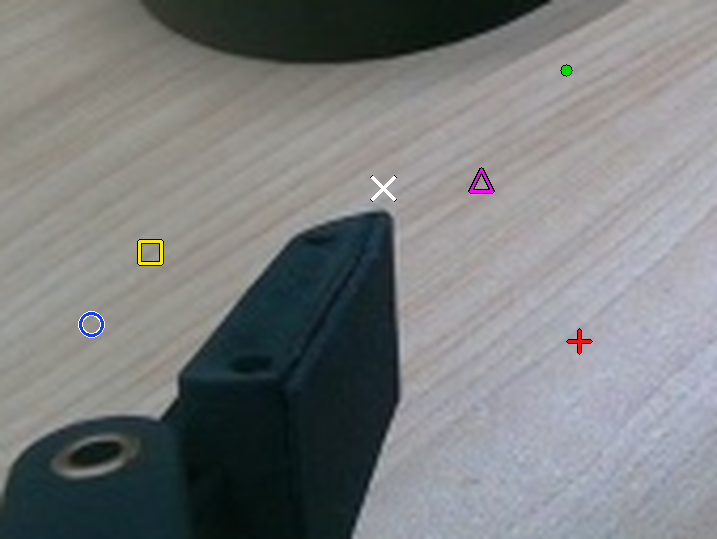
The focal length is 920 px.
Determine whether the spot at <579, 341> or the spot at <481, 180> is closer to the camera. The spot at <579, 341>.
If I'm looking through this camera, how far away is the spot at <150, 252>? Approximately 208 millimeters.
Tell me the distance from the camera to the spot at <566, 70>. Approximately 218 millimeters.
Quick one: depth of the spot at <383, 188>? Approximately 205 millimeters.
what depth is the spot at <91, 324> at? Approximately 198 millimeters.
